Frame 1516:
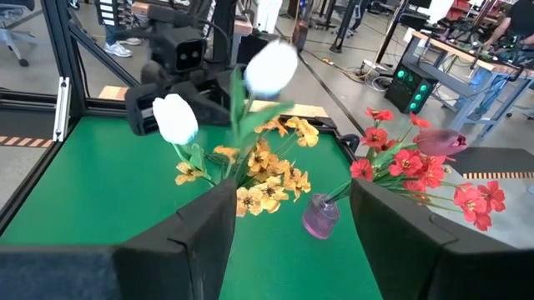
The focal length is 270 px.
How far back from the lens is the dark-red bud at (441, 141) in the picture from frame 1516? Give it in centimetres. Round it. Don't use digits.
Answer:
thirty centimetres
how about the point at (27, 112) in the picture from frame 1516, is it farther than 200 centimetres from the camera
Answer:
no
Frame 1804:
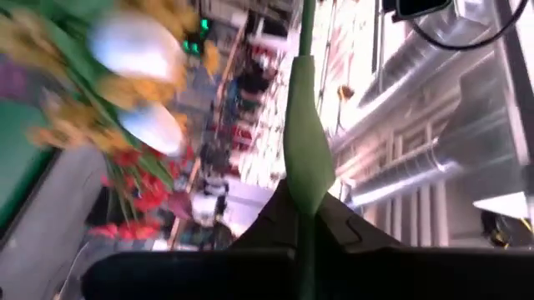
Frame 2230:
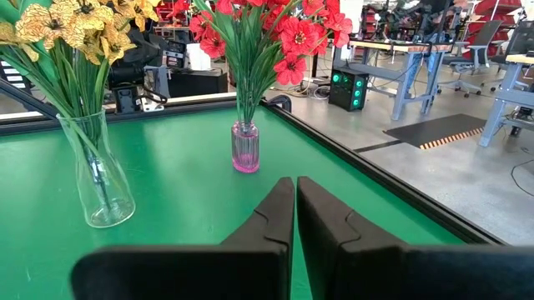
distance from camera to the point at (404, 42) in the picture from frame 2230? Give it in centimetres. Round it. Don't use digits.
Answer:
three hundred sixteen centimetres
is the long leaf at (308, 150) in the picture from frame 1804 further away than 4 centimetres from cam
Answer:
yes
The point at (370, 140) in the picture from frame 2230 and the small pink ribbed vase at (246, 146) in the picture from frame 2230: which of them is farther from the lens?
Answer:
the point at (370, 140) in the picture from frame 2230
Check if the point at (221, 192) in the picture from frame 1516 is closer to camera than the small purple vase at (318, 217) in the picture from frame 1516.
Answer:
yes
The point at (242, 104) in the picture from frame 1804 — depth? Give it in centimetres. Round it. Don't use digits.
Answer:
four hundred ten centimetres
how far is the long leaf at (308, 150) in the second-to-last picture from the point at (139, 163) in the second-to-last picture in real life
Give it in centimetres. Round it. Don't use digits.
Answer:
thirty-five centimetres
